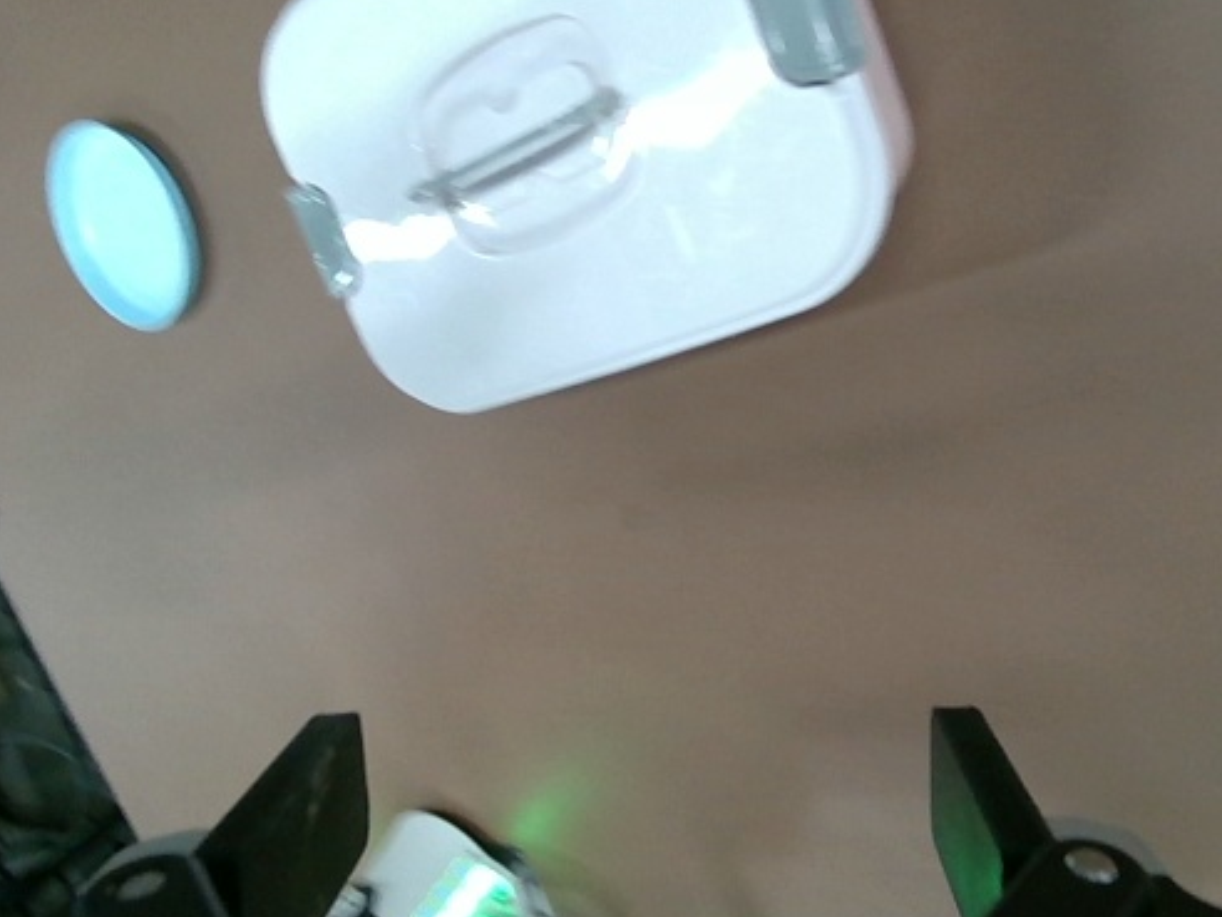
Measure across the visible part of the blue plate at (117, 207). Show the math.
True span ≈ 19.0 cm
Opposite edges: (73, 123), (173, 323)
Span in the image = sqrt((173 - 73)^2 + (323 - 123)^2) = 224 px
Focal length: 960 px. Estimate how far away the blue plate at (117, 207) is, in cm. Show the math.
Distance from the camera = focal length * true span / span in the image = 960 * 19.0 / 224 = 81.4 cm
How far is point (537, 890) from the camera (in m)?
0.896
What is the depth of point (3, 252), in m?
0.970
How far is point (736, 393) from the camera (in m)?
0.630
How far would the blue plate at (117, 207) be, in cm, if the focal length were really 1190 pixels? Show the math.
Distance from the camera = focal length * true span / span in the image = 1190 * 19.0 / 224 = 100.9 cm
